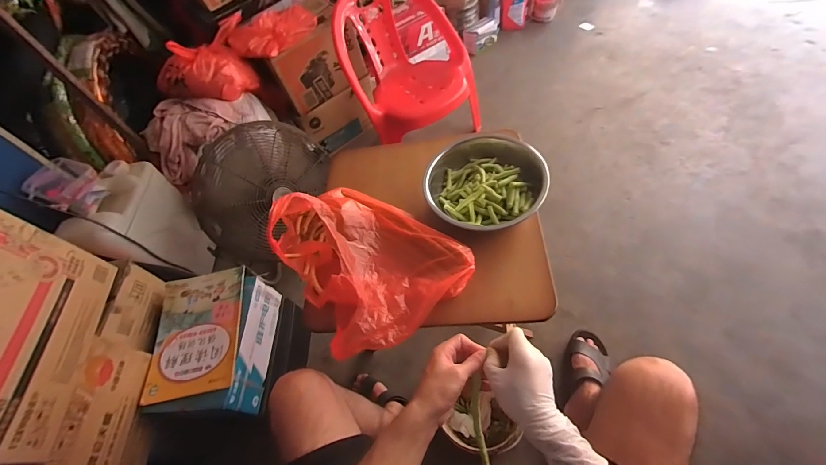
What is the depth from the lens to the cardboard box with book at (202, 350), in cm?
88.5
